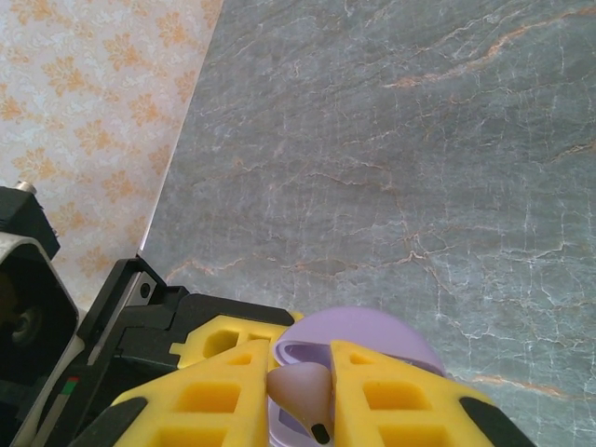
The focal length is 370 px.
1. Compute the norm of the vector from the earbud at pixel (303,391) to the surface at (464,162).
26.5cm
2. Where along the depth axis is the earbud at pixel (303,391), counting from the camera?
Estimated at 8.1cm.
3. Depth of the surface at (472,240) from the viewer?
Looks like 28.1cm.
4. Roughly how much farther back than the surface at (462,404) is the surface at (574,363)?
Looks like 16.9cm.
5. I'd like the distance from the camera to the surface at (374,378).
Its depth is about 7.0cm.
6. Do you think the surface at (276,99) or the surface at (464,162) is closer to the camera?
The surface at (464,162).
